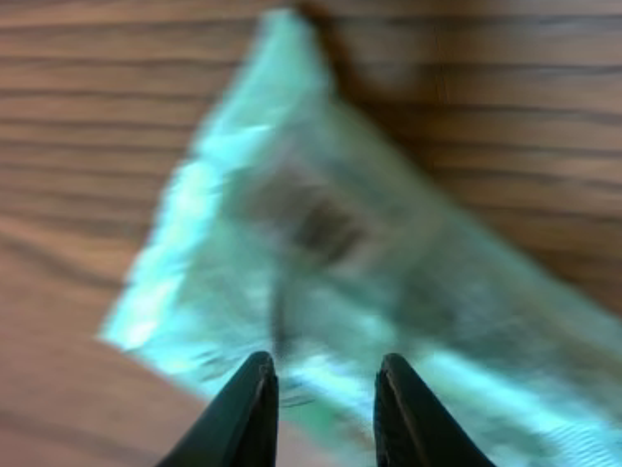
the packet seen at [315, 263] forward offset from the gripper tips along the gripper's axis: 1.1 inches.
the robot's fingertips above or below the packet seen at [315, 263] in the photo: Below.
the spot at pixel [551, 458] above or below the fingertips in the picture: Below.
